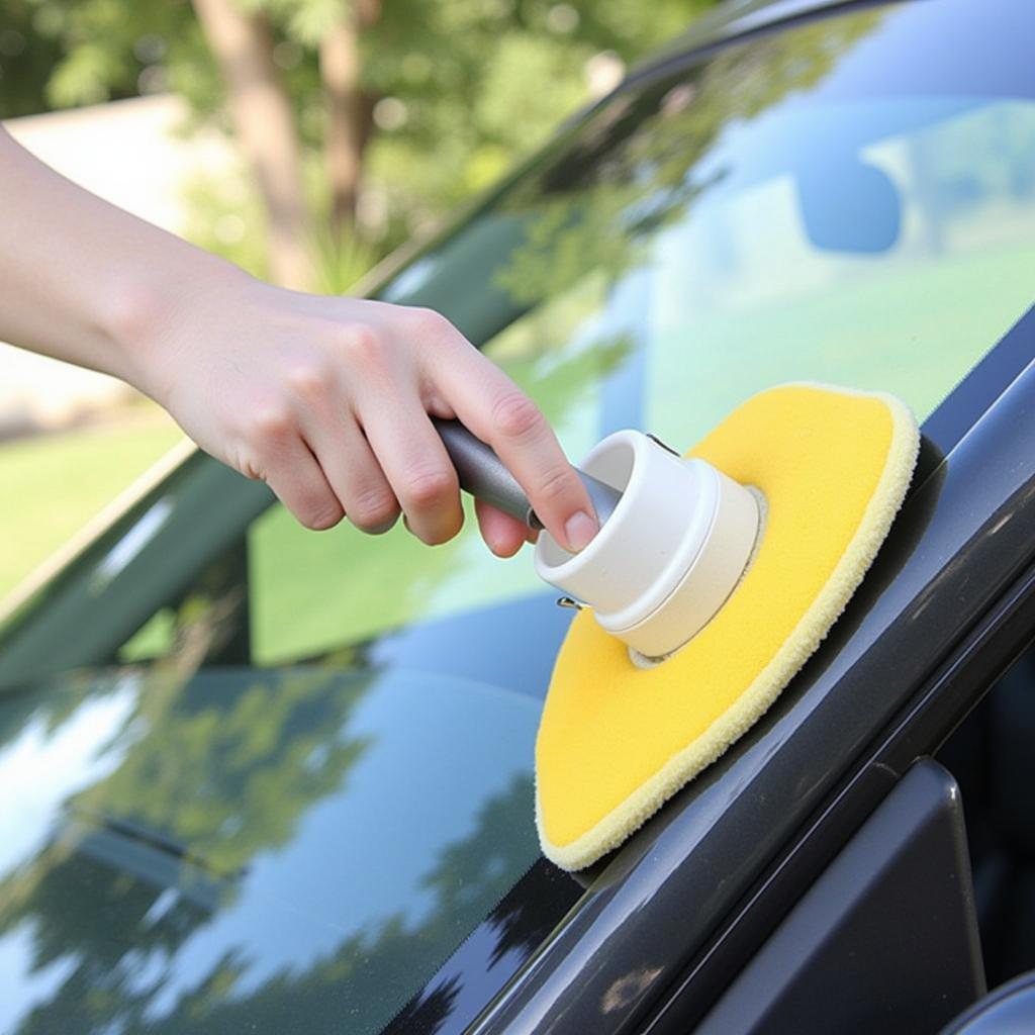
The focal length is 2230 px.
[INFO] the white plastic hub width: 0.070 meters
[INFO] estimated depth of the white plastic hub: 0.769 meters
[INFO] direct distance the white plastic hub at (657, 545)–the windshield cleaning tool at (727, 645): 0.042 meters
